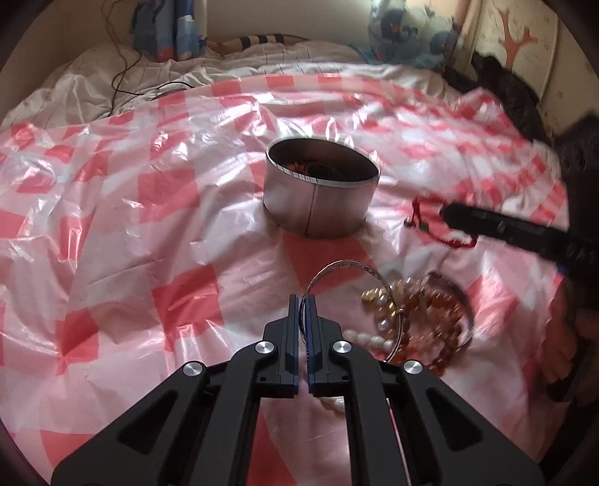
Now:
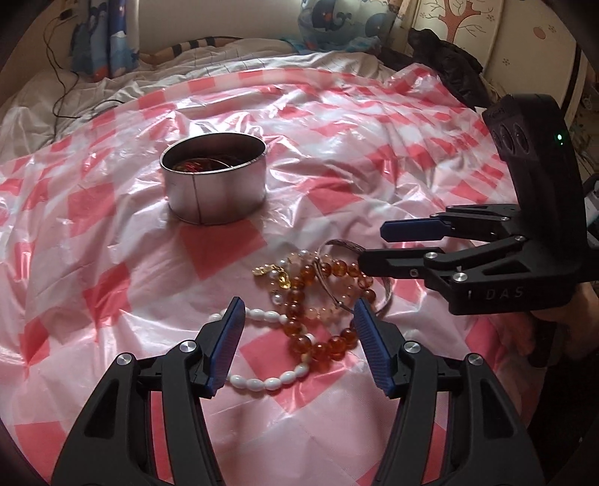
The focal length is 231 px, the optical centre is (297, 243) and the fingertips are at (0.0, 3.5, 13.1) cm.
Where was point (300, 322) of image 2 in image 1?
[405, 350]
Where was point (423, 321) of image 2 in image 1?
[497, 355]
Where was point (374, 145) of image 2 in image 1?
[458, 177]
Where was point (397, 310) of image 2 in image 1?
[477, 344]
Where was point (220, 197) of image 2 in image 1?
[333, 209]
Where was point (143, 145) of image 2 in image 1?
[227, 135]
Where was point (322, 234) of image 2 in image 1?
[423, 264]
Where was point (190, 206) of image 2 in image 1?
[295, 212]
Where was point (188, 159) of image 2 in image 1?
[292, 160]
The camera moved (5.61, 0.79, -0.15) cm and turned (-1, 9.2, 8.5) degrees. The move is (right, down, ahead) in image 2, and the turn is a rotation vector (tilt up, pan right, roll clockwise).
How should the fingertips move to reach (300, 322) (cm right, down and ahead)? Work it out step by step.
Match in image 1: (405, 350)
Lens distortion: too large to triangulate
Depth ~ 14.5 cm
Right of the camera = (x - centre x) * depth / focal length = (300 - 297) * 14.5 / 231 = 0.2 cm
Down from the camera = (y - centre y) * depth / focal length = (322 - 243) * 14.5 / 231 = 5.0 cm
Offset = (right, down, depth) - fingertips = (0.2, 5.0, 14.5) - (0.0, 3.5, 13.1) = (0.2, 1.5, 1.4) cm
Would closing now pinch that exact spot? no
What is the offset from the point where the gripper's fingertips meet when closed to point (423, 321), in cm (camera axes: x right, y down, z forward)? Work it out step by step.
Match in image 1: (497, 355)
Lens distortion: too large to triangulate
Depth ~ 13.7 cm
Right of the camera ~ 8.8 cm
Down from the camera ~ 5.4 cm
Offset = (right, down, depth) - fingertips = (8.8, 5.4, 13.7) - (0.0, 3.5, 13.1) = (8.8, 1.9, 0.6) cm
Would closing now pinch that exact spot? no
